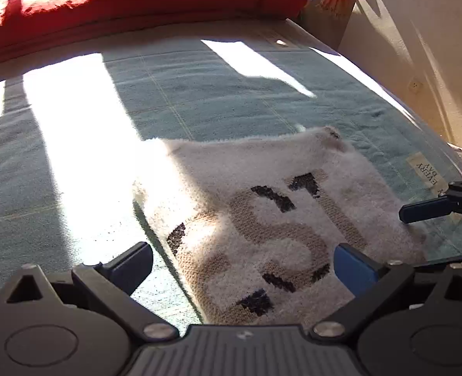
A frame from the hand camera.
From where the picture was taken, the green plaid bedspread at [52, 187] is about 31 cm away.
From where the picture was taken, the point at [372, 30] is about 152 cm away.
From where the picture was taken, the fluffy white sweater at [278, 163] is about 30 cm away.
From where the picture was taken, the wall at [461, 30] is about 101 cm away.
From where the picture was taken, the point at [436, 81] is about 126 cm away.
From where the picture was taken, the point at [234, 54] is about 63 cm away.
